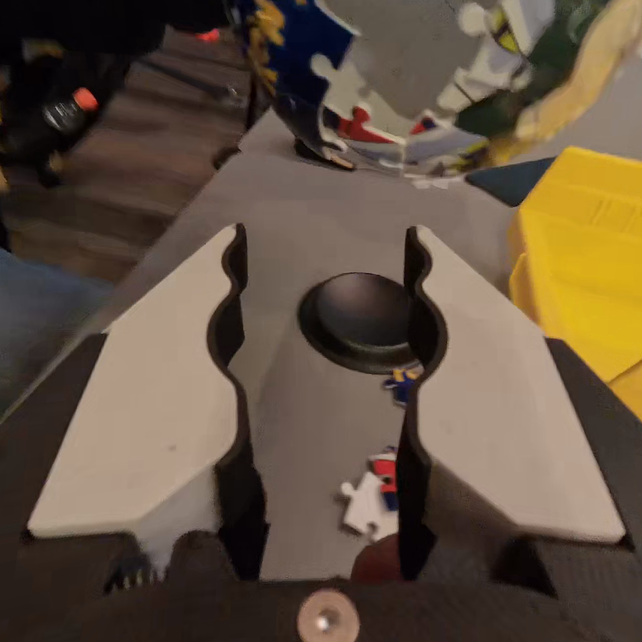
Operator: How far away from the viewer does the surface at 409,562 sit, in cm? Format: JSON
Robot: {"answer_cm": 19}
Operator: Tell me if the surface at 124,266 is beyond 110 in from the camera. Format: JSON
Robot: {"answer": false}
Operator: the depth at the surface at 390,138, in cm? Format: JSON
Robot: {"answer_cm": 13}
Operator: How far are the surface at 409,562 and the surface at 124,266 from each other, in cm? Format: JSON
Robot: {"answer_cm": 136}
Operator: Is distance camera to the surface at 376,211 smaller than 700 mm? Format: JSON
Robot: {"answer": true}
